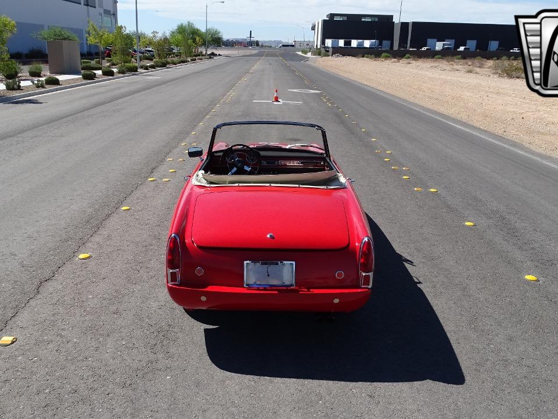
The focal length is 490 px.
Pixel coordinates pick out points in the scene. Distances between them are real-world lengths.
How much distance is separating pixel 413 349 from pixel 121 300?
2.52 m

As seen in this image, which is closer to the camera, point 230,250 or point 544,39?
point 230,250

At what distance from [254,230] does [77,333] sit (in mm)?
1655

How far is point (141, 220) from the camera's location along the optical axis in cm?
629

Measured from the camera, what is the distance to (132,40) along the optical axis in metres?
54.1

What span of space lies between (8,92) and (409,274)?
23.1 m

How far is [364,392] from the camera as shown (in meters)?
3.35

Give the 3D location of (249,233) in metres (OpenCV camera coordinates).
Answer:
(-0.22, 0.18, 3.60)

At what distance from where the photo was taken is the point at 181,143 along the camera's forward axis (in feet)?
37.0

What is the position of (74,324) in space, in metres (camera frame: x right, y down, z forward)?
(-1.68, 0.95, 3.93)

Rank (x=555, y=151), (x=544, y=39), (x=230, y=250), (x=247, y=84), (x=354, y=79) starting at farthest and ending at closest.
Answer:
(x=354, y=79) > (x=247, y=84) > (x=544, y=39) > (x=555, y=151) > (x=230, y=250)

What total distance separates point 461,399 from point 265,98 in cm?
1996

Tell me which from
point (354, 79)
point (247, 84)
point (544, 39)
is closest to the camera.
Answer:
point (544, 39)

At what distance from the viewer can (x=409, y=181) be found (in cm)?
877

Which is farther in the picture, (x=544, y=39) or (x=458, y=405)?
(x=544, y=39)

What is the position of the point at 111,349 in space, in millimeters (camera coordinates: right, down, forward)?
(-1272, 1060, 3635)

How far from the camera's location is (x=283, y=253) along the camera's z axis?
3525 mm

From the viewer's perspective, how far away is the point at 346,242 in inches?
143

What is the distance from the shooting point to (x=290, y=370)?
355 centimetres

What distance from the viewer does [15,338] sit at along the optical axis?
12.1 ft

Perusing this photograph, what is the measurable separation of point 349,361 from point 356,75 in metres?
41.2

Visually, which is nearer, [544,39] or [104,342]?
[104,342]

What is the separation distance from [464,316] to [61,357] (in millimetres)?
3321
